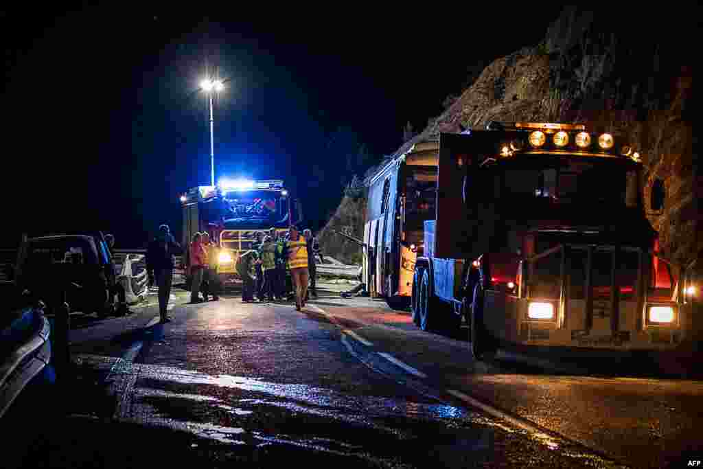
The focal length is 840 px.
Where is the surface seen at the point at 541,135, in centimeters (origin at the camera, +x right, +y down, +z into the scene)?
(251, -131, 1117)

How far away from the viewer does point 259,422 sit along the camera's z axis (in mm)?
6602

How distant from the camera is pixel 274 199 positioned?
26.8 meters

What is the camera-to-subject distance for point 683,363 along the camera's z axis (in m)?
11.0

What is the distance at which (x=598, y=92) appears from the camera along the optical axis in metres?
27.6

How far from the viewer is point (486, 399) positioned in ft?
25.6

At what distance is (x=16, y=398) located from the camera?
3898 mm

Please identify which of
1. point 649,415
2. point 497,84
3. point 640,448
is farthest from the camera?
point 497,84

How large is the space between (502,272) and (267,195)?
1738cm

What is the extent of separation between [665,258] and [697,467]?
4461 mm

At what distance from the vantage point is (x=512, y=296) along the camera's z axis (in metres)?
9.58

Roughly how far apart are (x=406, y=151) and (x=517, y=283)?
8.89 metres

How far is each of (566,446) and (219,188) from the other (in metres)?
21.6

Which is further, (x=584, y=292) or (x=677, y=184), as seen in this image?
(x=677, y=184)

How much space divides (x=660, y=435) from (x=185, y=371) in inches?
199

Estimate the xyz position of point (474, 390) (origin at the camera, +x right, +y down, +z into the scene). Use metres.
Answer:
(1.22, 1.54, 8.33)

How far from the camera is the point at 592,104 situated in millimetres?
27672

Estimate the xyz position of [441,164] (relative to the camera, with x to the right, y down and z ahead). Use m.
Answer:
(1.30, -1.02, 12.24)

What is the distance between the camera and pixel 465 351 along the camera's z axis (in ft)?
38.6

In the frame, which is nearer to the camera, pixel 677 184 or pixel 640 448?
pixel 640 448

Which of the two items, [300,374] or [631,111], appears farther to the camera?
[631,111]

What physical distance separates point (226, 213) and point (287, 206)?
77.7 inches

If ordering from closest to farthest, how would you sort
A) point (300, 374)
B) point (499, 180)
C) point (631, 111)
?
1. point (300, 374)
2. point (499, 180)
3. point (631, 111)
